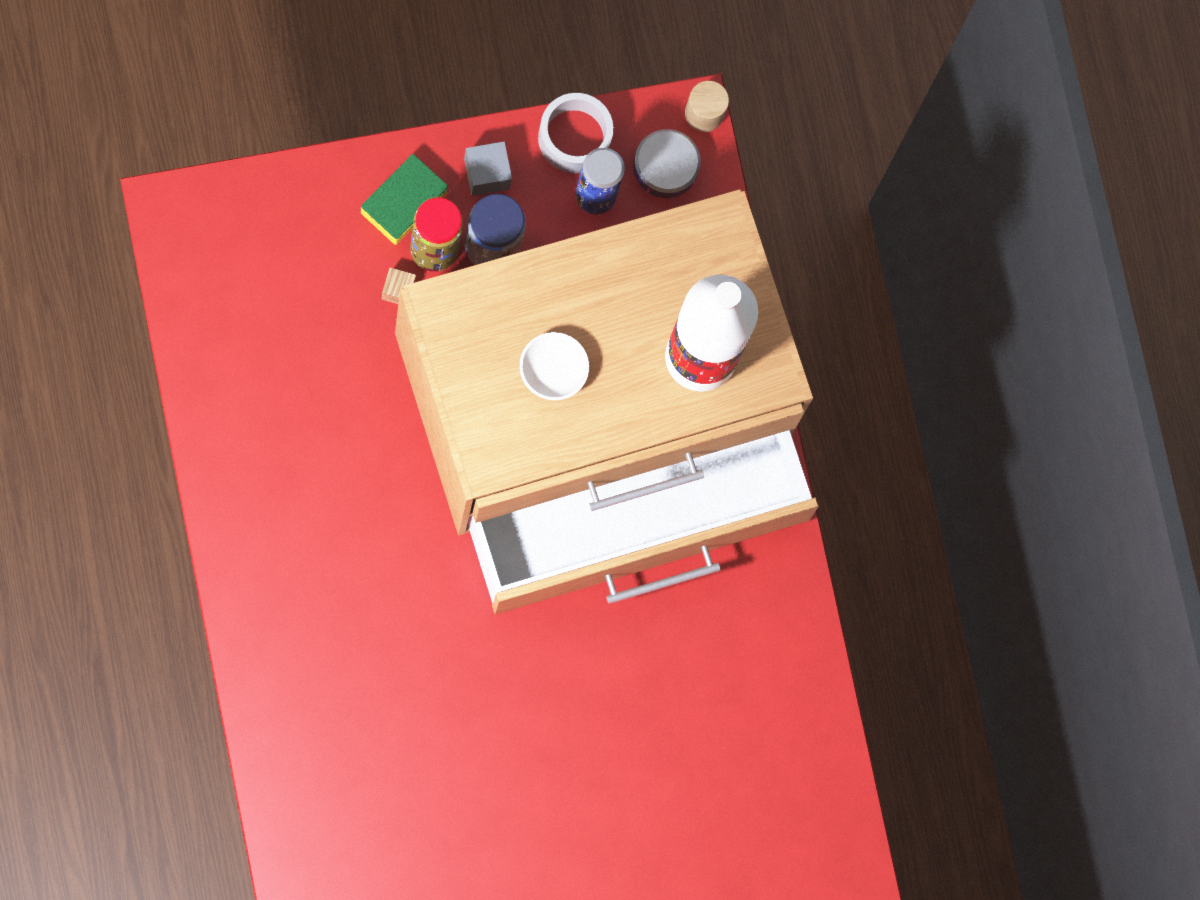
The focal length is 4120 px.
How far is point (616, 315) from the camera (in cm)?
505.9
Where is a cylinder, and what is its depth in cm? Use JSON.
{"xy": [706, 106], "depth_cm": 529.6}
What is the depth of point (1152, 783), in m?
5.15
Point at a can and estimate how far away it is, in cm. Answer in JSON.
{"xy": [599, 181], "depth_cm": 519.0}
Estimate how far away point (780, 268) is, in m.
6.26
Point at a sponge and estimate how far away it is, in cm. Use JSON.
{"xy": [402, 198], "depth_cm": 527.1}
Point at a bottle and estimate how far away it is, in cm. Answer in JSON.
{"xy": [711, 332], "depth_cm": 480.4}
